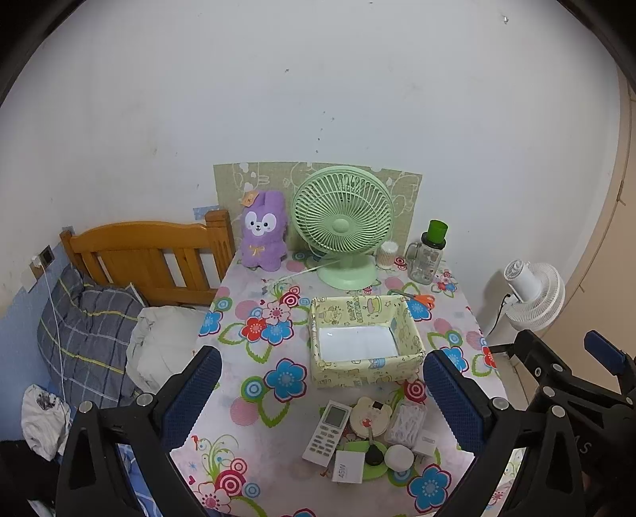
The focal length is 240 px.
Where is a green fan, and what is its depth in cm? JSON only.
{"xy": [341, 208], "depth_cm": 45.8}
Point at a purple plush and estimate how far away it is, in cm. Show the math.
Position in the image: (263, 219)
Opposite edges: (263, 269), (264, 191)
Size in the image = √((264 − 263)² + (269 − 191)²) = 78 px
Physical size ≈ 22.1 cm
Distance from the camera = focal length × physical size / size in the image = 240 × 22.1 / 78 = 68.0 cm
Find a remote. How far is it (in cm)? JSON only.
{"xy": [321, 448], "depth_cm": 32.9}
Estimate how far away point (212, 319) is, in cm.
54.7
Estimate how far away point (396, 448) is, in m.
0.325
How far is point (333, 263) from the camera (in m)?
0.676
